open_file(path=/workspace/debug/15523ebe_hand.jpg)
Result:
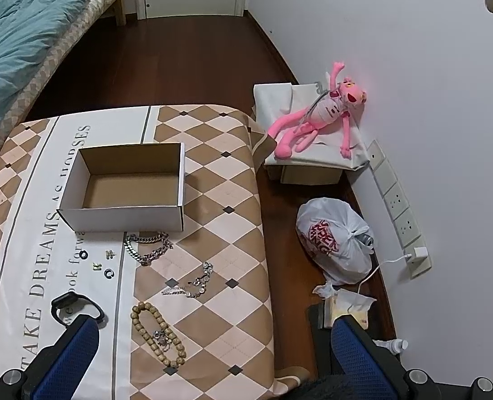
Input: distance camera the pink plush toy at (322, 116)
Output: roughly 93.6 cm
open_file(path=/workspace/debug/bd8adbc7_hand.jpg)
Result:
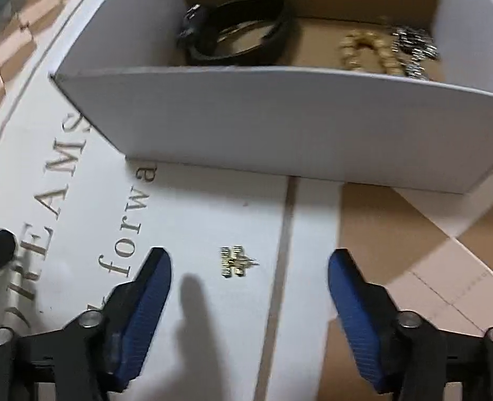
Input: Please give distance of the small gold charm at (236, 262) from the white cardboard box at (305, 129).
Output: roughly 6.4 cm
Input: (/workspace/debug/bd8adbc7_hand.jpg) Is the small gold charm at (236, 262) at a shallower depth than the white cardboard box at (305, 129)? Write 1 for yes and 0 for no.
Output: 0
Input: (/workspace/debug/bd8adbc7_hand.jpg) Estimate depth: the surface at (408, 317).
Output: roughly 7.6 cm
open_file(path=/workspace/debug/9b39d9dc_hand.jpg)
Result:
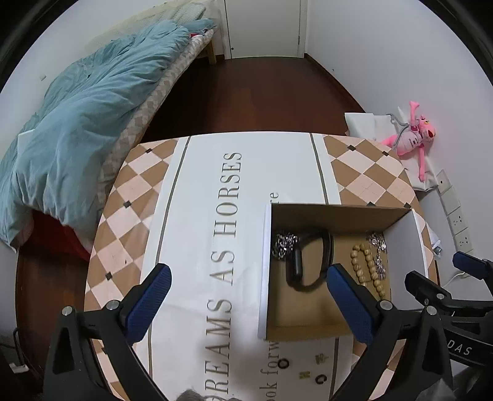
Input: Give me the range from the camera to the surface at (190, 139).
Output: roughly 32.7 cm
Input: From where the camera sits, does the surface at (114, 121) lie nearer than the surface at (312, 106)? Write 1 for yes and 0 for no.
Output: 1
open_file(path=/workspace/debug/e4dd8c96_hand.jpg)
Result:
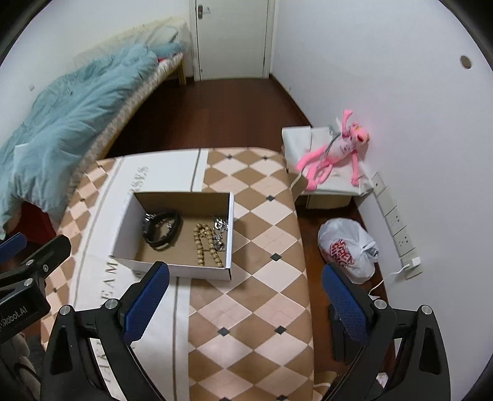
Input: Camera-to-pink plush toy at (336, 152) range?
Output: roughly 74.7 cm
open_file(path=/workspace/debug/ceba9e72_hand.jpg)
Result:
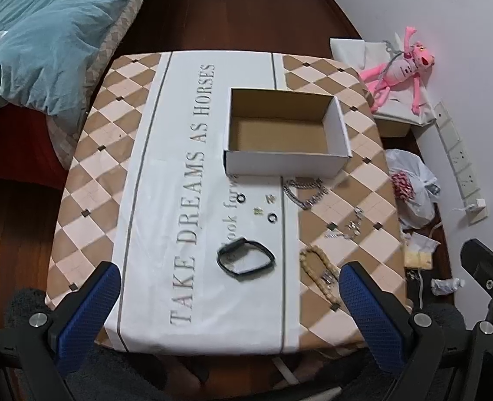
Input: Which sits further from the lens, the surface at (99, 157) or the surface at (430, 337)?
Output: the surface at (99, 157)
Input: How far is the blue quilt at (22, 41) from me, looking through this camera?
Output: roughly 31.9 cm
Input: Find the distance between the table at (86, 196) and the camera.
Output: roughly 38.1 cm
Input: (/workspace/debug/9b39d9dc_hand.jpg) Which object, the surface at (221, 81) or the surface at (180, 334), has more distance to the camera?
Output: the surface at (221, 81)
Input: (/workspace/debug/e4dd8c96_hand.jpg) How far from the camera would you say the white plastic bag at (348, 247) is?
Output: roughly 59.2 cm
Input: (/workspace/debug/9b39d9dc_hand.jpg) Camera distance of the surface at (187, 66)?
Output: roughly 75.2 cm
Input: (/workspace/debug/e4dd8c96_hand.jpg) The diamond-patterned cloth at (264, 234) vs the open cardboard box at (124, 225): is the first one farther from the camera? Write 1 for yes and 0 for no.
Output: 1
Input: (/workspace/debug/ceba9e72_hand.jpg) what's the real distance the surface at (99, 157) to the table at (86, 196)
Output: roughly 7.4 cm
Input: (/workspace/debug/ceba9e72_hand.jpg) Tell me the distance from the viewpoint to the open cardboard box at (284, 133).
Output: roughly 44.8 cm
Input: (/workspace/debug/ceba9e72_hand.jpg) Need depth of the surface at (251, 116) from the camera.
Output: roughly 45.5 cm
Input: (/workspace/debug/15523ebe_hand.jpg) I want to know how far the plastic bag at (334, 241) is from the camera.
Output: roughly 75.0 cm
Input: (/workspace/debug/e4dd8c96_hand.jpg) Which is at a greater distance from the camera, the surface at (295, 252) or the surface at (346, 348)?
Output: the surface at (346, 348)
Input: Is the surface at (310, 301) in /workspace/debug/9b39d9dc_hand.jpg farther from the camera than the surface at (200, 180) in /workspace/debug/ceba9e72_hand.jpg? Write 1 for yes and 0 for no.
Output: 0
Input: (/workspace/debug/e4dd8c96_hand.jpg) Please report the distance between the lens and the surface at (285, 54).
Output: roughly 137.4 cm
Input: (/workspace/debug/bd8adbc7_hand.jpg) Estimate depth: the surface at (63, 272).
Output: roughly 15.0 cm
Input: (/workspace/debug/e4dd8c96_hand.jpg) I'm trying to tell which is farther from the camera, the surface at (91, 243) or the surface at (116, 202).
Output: the surface at (116, 202)
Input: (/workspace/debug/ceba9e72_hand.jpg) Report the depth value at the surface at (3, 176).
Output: roughly 58.8 cm
